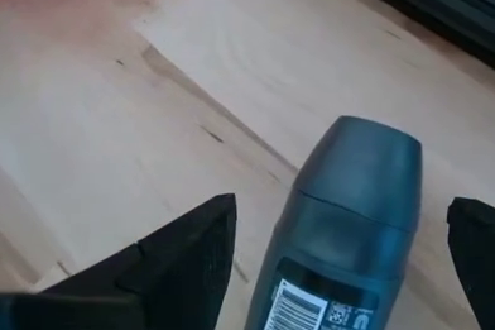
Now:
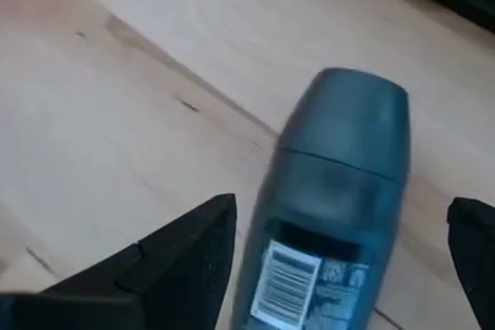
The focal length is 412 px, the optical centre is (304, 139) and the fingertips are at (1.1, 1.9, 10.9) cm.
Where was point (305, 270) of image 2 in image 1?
[312, 310]
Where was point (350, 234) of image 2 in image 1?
[356, 280]
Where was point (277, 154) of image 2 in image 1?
[294, 194]
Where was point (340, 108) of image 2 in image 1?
[354, 156]
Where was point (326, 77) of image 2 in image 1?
[343, 125]
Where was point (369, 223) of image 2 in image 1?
[375, 270]
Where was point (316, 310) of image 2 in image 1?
out of view
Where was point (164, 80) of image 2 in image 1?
[193, 110]
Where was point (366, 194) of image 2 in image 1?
[374, 242]
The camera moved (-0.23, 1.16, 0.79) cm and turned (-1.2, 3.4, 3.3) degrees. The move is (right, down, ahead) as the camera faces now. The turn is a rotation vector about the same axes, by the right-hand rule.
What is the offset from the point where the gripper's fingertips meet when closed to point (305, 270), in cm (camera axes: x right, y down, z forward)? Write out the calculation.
Same point in image 1: (312, 310)
Lens distortion: small
With the camera's turn undone = (312, 310) rotated by (1.2, -3.4, -3.3) degrees = (297, 300)
Shift in y = 300 - 270 = 30 px
Pixels from centre = 300 - 139 = 161 px
Depth = (focal length * move down - pixels from centre * move ahead) / shift = (412 * 1.16 - 161 * 0.79) / 30 = (477.92 - 127.19) / 30 = 350.73 / 30 = 11.7 cm
Right of the camera = (x - centre x) * depth / focal length = (305 - 304) * 11.7 / 412 = 0.0 cm
Down from the camera = (y - centre y) * depth / focal length = (270 - 139) * 11.7 / 412 = 3.7 cm
From the fingertips = (right, down, depth) - fingertips = (0.0, 3.7, 11.7) - (1.1, 1.9, 10.9) = (-1.1, 1.8, 0.8) cm
Would closing now pinch that exact spot? no
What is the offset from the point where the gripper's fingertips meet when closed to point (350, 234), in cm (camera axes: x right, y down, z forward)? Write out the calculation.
Same point in image 1: (356, 280)
Lens distortion: small
With the camera's turn undone = (356, 280) rotated by (1.2, -3.4, -3.3) degrees = (339, 267)
Shift in y = 267 - 234 = 33 px
Pixels from centre = 267 - 139 = 128 px
Depth = (focal length * move down - pixels from centre * move ahead) / shift = (412 * 1.16 - 128 * 0.79) / 33 = (477.92 - 101.12) / 33 = 376.8 / 33 = 11.4 cm
Right of the camera = (x - centre x) * depth / focal length = (350 - 304) * 11.4 / 412 = 1.3 cm
Down from the camera = (y - centre y) * depth / focal length = (234 - 139) * 11.4 / 412 = 2.6 cm
From the fingertips = (right, down, depth) - fingertips = (1.3, 2.6, 11.4) - (1.1, 1.9, 10.9) = (0.2, 0.7, 0.5) cm
Would closing now pinch that exact spot? yes
